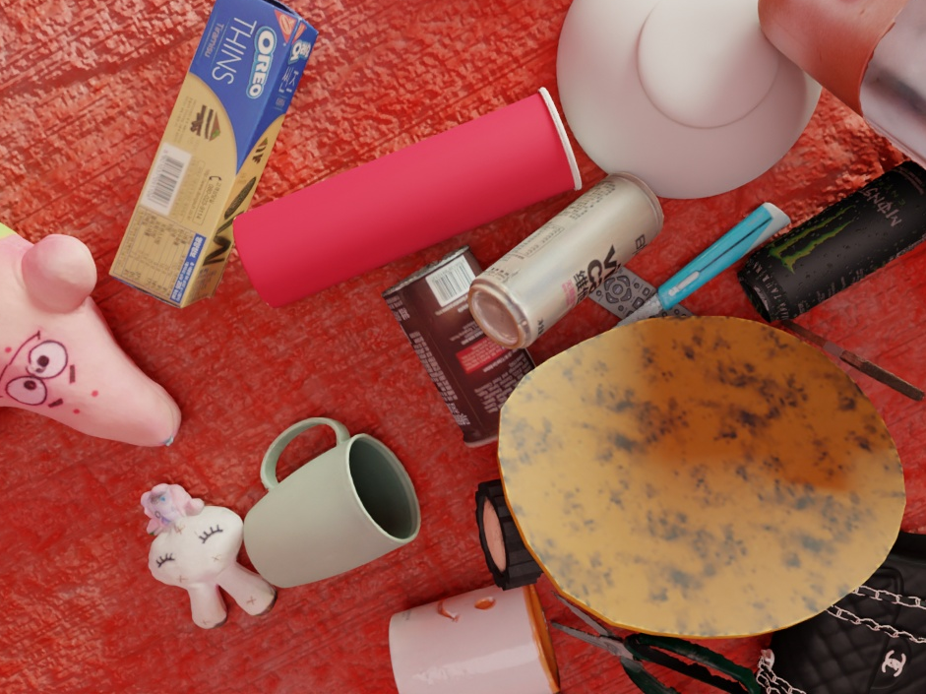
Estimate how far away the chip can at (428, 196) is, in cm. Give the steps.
Edge pixels: (242, 266), (567, 134)
Actual span across the line of sight ≈ 23.1 cm
Span in pixels = √((567 - 242)² + (266 - 134)²) = 351 px
Focal length ≈ 900 px
Distance = focal length × actual span / span in pixels = 900 × 23.1 / 351 = 59.2 cm
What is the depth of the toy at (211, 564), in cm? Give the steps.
Edge pixels: (156, 485), (224, 622)
Actual span across the line of sight ≈ 11.3 cm
Span in pixels = √((224 - 156)² + (622 - 485)²) = 153 px
Distance = focal length × actual span / span in pixels = 900 × 11.3 / 153 = 66.5 cm
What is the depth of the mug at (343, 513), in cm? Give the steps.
Edge pixels: (245, 516), (421, 515)
Actual span across the line of sight ≈ 12.4 cm
Span in pixels = √((421 - 245)² + (516 - 515)²) = 176 px
Distance = focal length × actual span / span in pixels = 900 × 12.4 / 176 = 63.4 cm
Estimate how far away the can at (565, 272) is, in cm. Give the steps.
Edge pixels: (480, 328), (648, 187)
Actual span across the line of sight ≈ 14.1 cm
Span in pixels = √((648 - 480)² + (328 - 187)²) = 219 px
Distance = focal length × actual span / span in pixels = 900 × 14.1 / 219 = 57.9 cm
